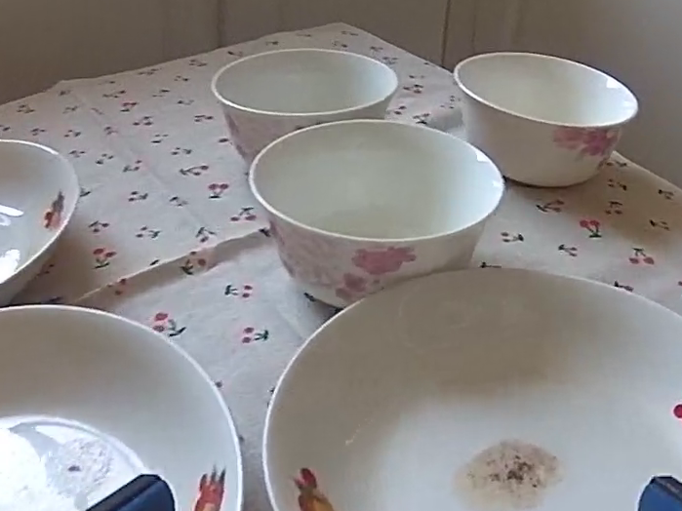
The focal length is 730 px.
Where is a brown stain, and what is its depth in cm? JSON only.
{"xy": [504, 476], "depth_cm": 25.2}
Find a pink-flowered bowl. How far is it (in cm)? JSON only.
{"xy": [369, 208], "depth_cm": 36.3}
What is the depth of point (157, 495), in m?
0.12
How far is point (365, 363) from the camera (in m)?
0.27
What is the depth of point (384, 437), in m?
0.26
